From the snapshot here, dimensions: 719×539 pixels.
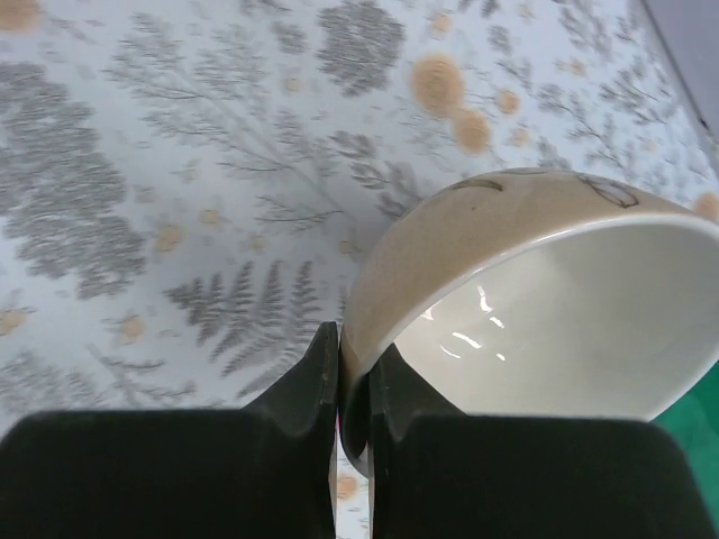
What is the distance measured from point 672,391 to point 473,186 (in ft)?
0.31

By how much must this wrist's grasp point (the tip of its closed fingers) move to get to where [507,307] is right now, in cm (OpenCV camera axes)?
(5.9, -0.6, 2.3)

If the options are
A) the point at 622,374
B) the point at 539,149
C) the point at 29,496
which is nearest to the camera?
the point at 29,496

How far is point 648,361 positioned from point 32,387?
0.30 m

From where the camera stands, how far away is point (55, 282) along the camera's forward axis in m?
0.24

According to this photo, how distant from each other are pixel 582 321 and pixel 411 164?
17.7 cm

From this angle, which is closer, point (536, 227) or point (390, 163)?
point (536, 227)

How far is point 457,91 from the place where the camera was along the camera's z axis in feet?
1.00

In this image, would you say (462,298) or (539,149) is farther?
(539,149)

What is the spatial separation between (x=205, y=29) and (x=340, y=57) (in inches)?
3.22

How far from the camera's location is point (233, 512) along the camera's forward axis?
3.1cm

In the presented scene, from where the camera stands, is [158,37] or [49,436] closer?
[49,436]

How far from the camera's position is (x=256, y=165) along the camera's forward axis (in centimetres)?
27.0

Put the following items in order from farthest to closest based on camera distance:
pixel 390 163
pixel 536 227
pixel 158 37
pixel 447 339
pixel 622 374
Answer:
1. pixel 390 163
2. pixel 158 37
3. pixel 447 339
4. pixel 622 374
5. pixel 536 227

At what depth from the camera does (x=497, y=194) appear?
109 mm

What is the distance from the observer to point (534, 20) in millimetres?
319

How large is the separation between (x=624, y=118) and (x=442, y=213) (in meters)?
0.33

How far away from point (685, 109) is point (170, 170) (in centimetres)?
42.1

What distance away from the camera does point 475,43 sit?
306mm

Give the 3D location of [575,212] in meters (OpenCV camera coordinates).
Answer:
(0.046, -0.013, 0.094)

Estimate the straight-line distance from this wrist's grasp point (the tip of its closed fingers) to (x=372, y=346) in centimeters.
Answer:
4.9

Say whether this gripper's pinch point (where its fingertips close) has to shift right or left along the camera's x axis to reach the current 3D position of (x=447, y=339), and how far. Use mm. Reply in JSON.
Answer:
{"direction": "right", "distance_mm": 37}

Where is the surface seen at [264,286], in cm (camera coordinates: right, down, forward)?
(-6.1, 0.8, 28.1)

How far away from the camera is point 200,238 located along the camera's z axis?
0.27 metres

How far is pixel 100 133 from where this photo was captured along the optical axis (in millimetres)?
242

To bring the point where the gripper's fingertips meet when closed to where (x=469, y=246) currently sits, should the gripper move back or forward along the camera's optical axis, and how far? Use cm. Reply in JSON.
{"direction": "back", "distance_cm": 5.3}

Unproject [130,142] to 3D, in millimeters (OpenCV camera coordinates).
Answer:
(-129, -75, 247)
